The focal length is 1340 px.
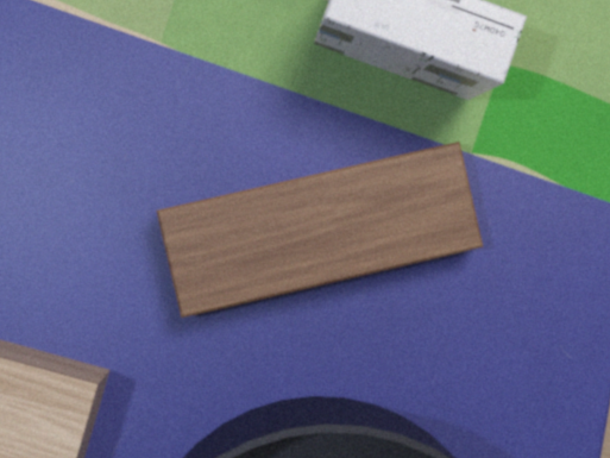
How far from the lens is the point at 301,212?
576 millimetres

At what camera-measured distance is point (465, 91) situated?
579 millimetres

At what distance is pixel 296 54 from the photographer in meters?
0.60

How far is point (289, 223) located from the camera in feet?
1.89

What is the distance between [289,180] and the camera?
577mm

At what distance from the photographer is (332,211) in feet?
1.89

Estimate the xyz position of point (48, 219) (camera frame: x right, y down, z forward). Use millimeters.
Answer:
(-114, -4, 599)

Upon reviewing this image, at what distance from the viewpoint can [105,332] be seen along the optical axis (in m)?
0.60

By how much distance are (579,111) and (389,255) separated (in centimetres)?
11.5

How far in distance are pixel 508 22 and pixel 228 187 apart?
0.15 meters

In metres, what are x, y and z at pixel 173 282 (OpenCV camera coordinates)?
(-0.056, 0.023, 0.576)

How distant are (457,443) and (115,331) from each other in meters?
0.16

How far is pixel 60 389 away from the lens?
0.55 m

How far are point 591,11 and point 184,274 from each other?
221mm
